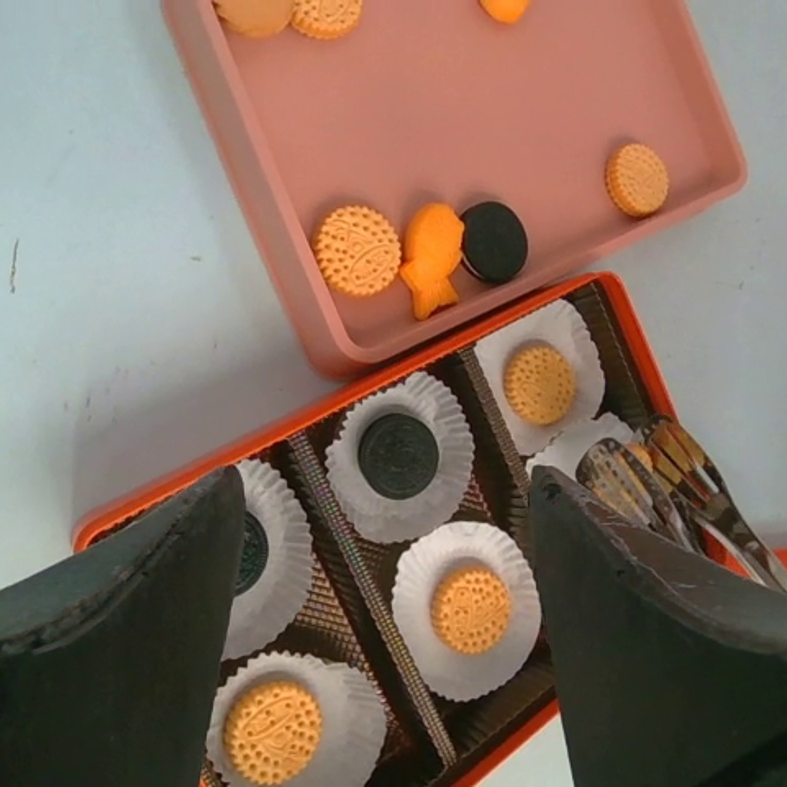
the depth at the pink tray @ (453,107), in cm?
Looks like 41.8 centimeters.

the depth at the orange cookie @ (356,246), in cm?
Looks like 36.9 centimeters.

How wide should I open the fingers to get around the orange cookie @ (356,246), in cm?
It measures about 4.7 centimeters.

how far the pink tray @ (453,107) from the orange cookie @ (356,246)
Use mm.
Approximately 119 millimeters.

